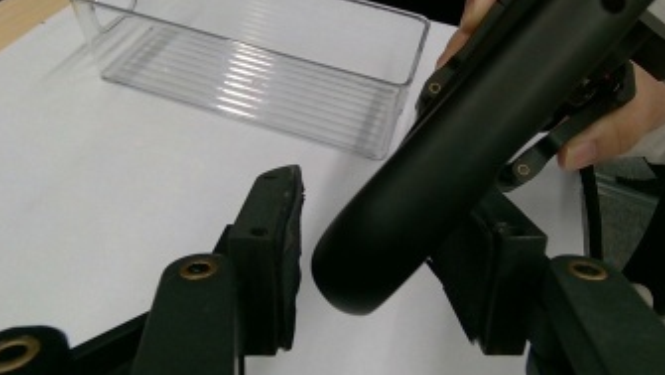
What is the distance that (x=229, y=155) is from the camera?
1.082 feet

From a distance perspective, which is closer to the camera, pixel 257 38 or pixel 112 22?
pixel 112 22

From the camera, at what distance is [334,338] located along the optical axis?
0.810ft

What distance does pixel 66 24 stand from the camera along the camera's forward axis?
16.26 inches

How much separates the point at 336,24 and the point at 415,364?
356 millimetres

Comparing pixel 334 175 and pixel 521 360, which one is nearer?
pixel 521 360

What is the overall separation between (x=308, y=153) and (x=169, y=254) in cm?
12.8

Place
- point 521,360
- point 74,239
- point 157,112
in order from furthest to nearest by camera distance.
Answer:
point 157,112 → point 74,239 → point 521,360

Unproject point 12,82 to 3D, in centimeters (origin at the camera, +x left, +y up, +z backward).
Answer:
(26.0, 8.5, -35.6)

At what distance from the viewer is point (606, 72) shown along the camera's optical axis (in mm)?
174

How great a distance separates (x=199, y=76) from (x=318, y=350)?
260 mm

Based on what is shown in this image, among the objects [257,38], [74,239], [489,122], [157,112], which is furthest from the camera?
[257,38]

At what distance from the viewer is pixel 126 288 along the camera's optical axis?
25.4 cm

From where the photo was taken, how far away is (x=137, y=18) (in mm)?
310

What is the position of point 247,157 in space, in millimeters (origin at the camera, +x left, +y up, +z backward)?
(65, 22, -330)

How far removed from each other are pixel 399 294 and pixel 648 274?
37.4 centimetres

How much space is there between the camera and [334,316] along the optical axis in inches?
10.05

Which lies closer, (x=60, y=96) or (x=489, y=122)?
(x=489, y=122)

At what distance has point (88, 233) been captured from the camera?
10.83 inches

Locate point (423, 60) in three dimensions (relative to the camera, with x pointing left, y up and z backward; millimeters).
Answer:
(-91, 126, -431)

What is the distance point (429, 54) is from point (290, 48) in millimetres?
140

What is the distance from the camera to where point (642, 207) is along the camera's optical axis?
50.58 inches

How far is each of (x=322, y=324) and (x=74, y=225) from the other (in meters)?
0.172
